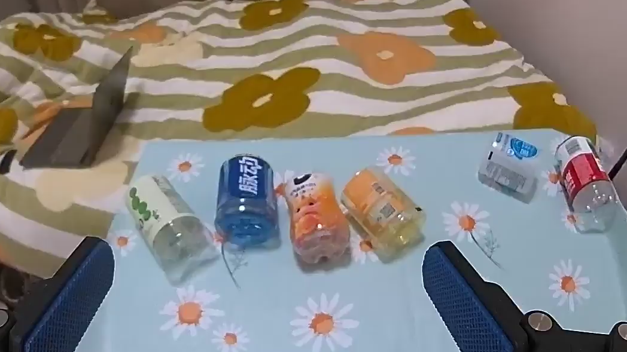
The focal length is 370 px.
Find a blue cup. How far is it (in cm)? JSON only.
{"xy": [246, 203], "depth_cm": 37.3}
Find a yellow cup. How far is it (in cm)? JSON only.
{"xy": [384, 212], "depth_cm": 35.0}
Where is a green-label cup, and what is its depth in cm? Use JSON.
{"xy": [166, 217], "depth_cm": 36.3}
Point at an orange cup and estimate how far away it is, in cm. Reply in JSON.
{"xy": [315, 218], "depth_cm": 35.1}
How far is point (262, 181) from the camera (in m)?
0.403
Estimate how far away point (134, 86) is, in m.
1.045
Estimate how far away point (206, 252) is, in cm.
39.8
